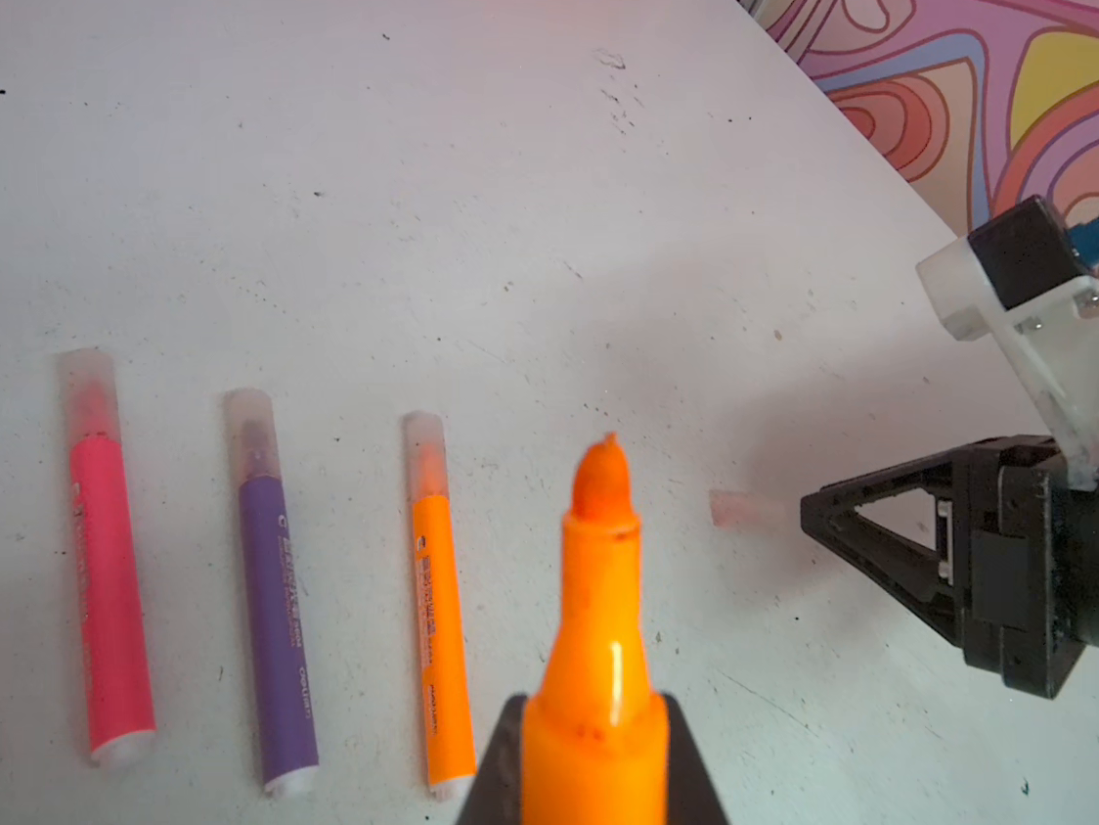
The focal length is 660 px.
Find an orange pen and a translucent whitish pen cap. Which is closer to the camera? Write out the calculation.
Orange pen: pixel (593, 739), depth ≈ 6.9 cm
Translucent whitish pen cap: pixel (91, 405), depth ≈ 23.5 cm
Comparison: 6.9 < 23.5
Closer to the camera: orange pen
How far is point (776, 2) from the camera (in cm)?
79.4
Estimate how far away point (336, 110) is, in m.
0.39
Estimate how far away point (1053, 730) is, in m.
0.33
